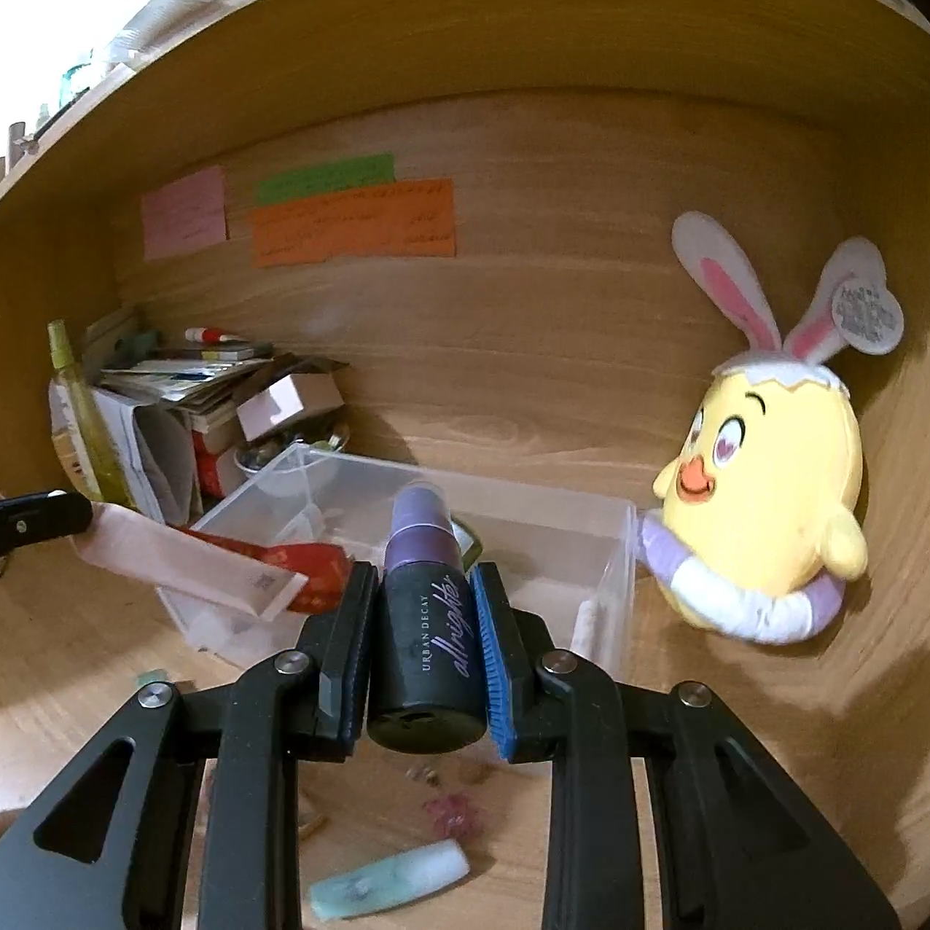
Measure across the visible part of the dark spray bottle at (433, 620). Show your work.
True size ≈ 2.2 cm
Endpoints: (381, 617), (477, 623)
Size in the image = √((477 - 381)² + (623 - 617)²) = 96 px
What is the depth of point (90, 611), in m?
0.293
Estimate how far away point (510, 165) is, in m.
0.279
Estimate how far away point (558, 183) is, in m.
0.273
